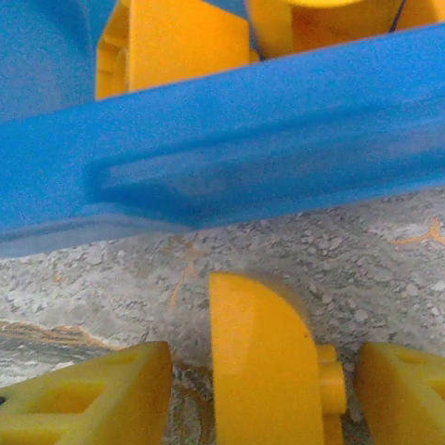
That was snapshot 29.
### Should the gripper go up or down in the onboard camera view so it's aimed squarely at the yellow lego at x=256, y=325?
up

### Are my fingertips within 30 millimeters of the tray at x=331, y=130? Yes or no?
no

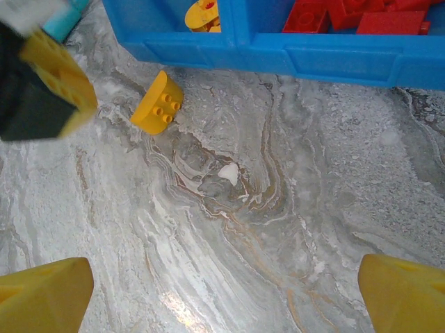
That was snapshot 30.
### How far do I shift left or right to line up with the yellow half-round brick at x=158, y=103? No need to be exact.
65 millimeters left

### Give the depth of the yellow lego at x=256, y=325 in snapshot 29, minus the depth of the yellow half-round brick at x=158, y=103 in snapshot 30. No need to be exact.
-210 millimeters

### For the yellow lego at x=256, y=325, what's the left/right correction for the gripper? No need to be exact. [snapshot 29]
2 millimeters left

